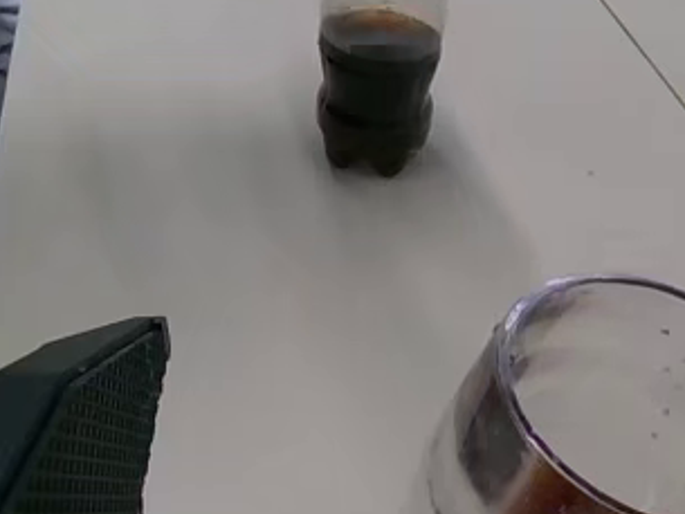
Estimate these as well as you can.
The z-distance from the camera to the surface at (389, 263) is 402 millimeters.
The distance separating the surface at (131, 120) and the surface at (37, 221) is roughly 82 millimeters.
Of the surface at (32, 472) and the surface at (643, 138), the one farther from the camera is the surface at (643, 138).
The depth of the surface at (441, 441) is 174 millimeters.
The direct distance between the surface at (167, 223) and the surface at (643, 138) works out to 258 millimeters.
